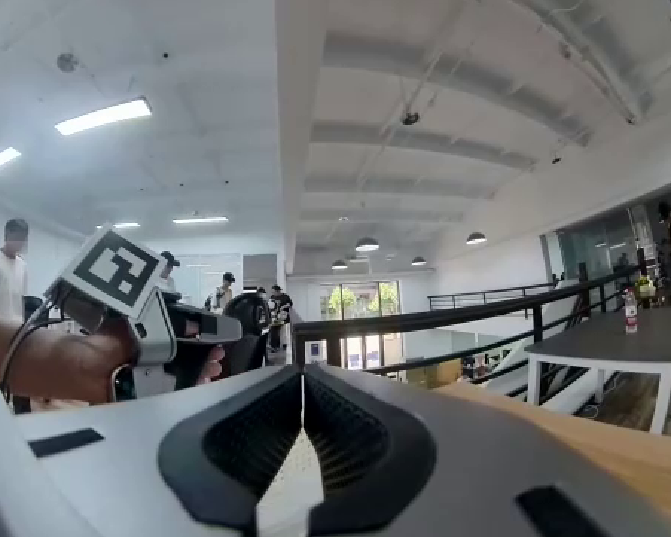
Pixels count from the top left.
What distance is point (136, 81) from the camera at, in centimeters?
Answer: Approximately 153.9 cm.
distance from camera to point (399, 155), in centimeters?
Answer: Roughly 416.6 cm from the viewpoint.
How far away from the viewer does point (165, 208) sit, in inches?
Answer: 187.7 in.
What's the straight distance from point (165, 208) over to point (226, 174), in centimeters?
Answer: Close to 237.7 cm.
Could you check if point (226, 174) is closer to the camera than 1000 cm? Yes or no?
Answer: yes
